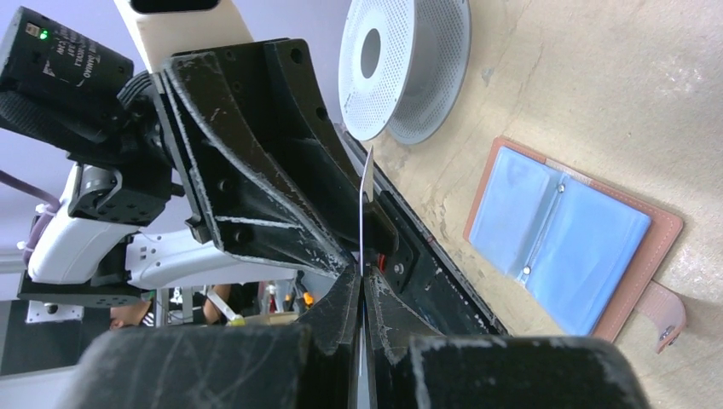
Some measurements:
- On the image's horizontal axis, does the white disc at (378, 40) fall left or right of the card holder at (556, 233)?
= left
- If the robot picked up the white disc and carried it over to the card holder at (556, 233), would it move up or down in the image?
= down
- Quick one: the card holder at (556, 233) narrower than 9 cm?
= no
